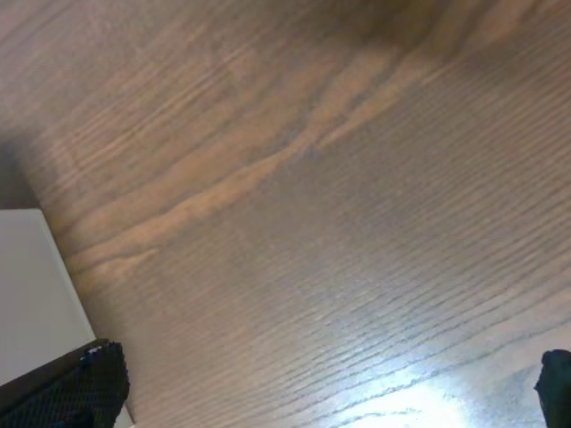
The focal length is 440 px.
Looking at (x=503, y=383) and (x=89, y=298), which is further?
(x=89, y=298)

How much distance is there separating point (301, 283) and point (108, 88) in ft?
0.669

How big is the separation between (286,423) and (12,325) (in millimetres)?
191

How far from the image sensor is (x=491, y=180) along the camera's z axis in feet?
0.833

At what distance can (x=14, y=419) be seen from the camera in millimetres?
71

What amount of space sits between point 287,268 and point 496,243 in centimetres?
13.5

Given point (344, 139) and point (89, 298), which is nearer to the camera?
point (344, 139)

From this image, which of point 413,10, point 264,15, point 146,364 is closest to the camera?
point 413,10

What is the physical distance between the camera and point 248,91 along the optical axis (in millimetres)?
305

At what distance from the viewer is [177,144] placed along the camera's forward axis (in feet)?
1.063

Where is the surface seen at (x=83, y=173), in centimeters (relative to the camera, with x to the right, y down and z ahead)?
(-15.2, -3.1, 35.2)

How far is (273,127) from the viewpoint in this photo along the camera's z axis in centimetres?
29.9

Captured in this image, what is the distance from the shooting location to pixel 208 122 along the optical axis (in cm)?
31.5

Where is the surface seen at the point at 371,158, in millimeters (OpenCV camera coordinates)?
(56, -36, 278)

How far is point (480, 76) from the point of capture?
0.254 meters

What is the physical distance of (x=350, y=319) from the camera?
28.6 cm

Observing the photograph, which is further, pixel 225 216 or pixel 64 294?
pixel 64 294

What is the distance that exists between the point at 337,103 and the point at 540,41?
0.125 metres

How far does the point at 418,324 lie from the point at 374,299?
0.102ft

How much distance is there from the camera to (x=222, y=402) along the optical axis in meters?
0.319

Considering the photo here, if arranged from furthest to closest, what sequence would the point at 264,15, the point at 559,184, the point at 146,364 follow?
the point at 146,364, the point at 264,15, the point at 559,184

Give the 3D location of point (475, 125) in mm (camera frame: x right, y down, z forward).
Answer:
(115, -53, 256)

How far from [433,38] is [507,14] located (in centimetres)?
4.4
